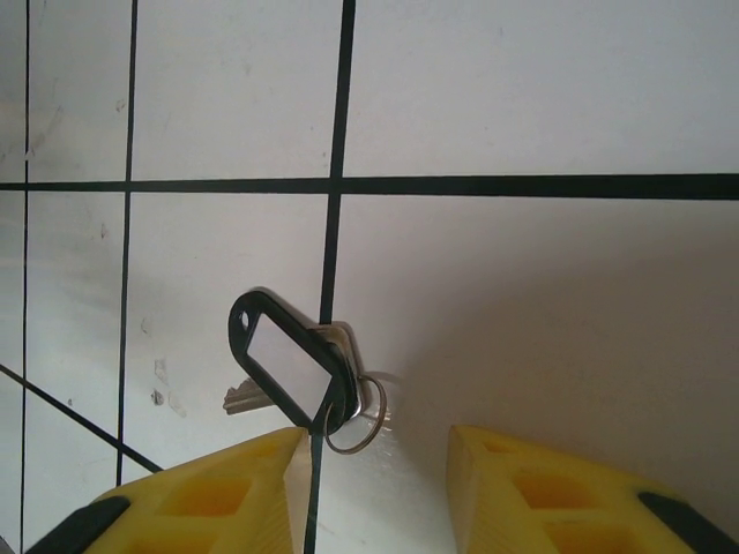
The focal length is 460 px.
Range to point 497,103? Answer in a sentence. The camera sees point 497,103 at a depth of 9 centimeters.
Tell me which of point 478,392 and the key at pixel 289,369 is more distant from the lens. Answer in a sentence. Of the two, point 478,392 and the key at pixel 289,369, the farther is the key at pixel 289,369.
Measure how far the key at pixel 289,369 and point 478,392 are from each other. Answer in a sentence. The distance separating the key at pixel 289,369 and point 478,392 is roughly 5 centimeters.
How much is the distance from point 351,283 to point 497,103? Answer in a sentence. The straight-line distance between point 351,283 and point 497,103 is 5 centimeters.
